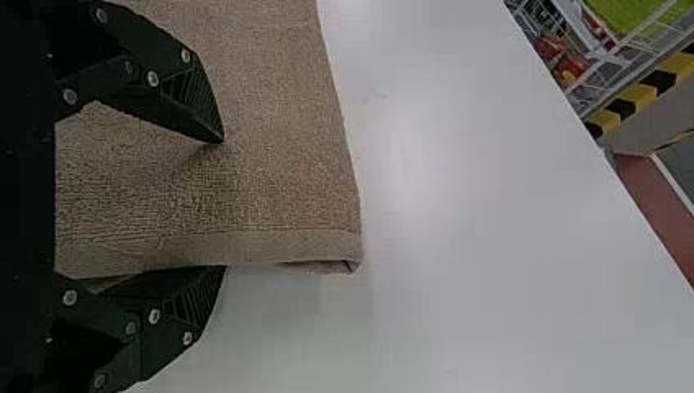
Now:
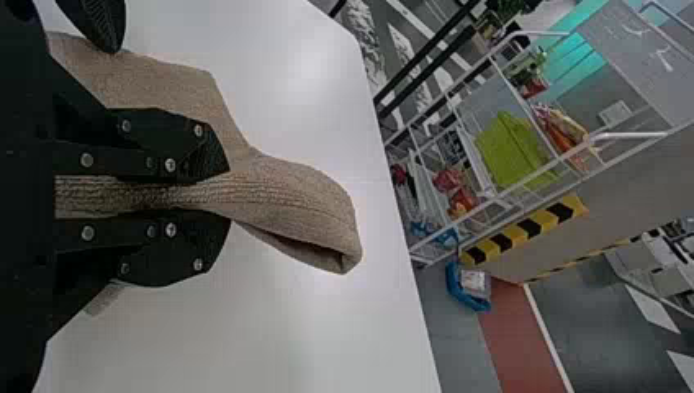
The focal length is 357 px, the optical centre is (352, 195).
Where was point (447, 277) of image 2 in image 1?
hidden
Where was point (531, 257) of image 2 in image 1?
[663, 118]
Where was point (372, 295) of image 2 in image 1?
[541, 134]
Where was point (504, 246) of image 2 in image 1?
[624, 113]
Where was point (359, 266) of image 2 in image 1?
[516, 106]
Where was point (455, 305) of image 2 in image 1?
hidden
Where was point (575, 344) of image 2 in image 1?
out of view
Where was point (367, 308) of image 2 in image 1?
[541, 147]
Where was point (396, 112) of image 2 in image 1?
out of view
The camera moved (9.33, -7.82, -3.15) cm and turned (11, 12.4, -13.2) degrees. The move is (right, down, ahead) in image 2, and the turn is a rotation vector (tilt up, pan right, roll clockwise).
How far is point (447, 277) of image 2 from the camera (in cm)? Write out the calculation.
Same point in image 1: hidden, so can't triangulate
Depth by eye ~ 214.7 cm
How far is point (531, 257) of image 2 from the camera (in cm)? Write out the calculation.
Same point in image 1: (663, 118)
Lens distortion: small
Without the rotation = (663, 118) rotated by (-11, -12.4, 13.2) degrees = (547, 247)
Parallax in x = 547 - 531 = 16 px
Pixels from centre = 547 - 352 = 195 px
Depth = (focal length * move right - pixels from centre * move ahead) / parallax = (357 * 9.33 - 195 * (-3.15)) / 16 = (3330.81 - (-614.25)) / 16 = 3945.06 / 16 = 246.6 cm
